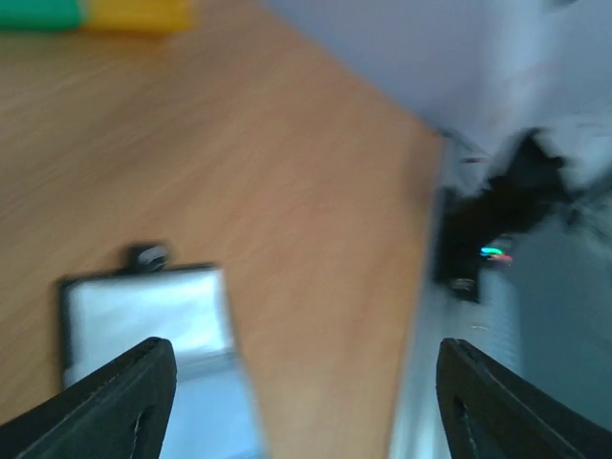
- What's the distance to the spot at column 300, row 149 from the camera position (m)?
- The depth is 0.458 m.
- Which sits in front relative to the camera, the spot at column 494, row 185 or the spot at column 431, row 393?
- Closer: the spot at column 431, row 393
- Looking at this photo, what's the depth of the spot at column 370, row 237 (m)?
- Roughly 0.418 m.
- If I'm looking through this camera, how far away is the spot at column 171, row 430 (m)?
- Its depth is about 0.213 m.
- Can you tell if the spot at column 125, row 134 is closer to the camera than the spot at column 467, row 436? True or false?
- false
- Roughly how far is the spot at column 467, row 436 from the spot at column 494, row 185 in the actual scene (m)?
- About 0.367 m.
